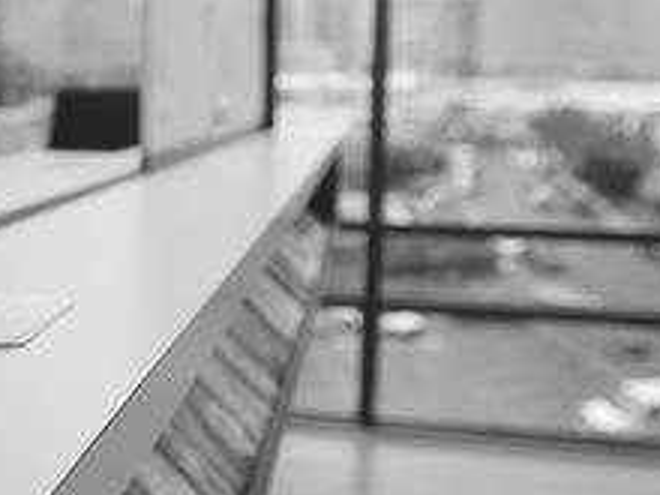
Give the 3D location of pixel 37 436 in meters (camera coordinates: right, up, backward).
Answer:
(-0.17, -0.11, -0.60)

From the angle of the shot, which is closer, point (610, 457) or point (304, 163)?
point (304, 163)

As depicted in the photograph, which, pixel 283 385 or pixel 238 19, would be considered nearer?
pixel 283 385

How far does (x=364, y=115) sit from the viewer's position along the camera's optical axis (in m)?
4.30

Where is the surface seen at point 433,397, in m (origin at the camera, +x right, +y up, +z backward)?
(0.40, -0.60, -4.33)

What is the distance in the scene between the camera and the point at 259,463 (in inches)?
69.1

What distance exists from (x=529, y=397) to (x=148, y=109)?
2.58 m

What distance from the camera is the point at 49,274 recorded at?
1085 millimetres

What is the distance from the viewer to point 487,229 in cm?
425

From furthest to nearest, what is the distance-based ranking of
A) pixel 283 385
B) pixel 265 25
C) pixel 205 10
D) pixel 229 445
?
pixel 265 25
pixel 205 10
pixel 283 385
pixel 229 445

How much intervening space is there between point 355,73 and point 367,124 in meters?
0.21

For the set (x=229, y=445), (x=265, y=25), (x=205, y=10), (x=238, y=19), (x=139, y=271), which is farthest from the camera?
(x=265, y=25)

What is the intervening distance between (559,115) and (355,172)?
79cm

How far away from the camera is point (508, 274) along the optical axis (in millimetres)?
4281

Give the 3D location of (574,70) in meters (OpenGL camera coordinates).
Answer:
(0.89, 0.66, -4.25)

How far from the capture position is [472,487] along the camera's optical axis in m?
3.69

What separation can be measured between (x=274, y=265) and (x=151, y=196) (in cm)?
87

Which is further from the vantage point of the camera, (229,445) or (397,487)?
(397,487)

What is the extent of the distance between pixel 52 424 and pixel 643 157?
152 inches

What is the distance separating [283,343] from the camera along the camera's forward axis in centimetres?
231

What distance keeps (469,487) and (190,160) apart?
175 cm

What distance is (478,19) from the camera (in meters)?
4.27

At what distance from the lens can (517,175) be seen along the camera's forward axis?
4.31m
